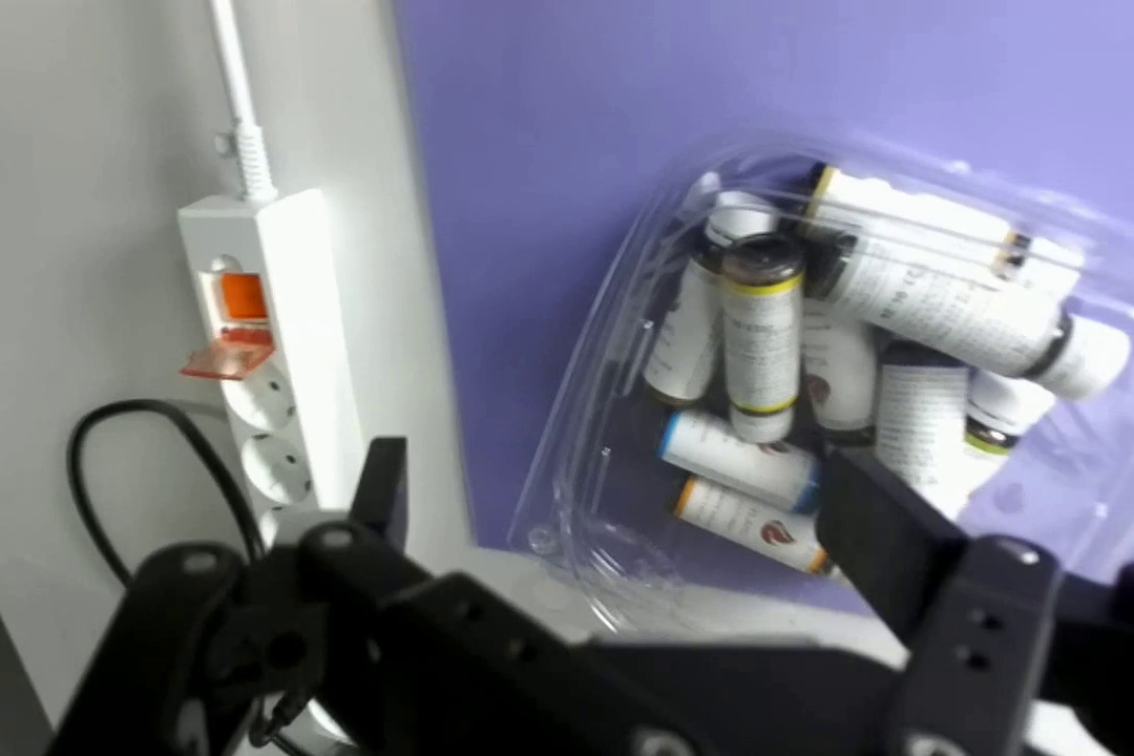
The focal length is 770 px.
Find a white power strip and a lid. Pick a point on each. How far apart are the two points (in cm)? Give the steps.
White power strip: pixel (289, 405), depth ≈ 36.5 cm
Lid: pixel (1008, 402), depth ≈ 24.1 cm
Offset across the image ≈ 25.5 cm
Depth offset = 36.5 − 24.1 = 12.4 cm
Total distance = √(offset across the image² + depth offset²) = √(25.5² + 12.4²) = 28.4 cm
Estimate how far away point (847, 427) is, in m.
0.258
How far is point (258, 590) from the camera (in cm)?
11.1
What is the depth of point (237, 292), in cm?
34.8
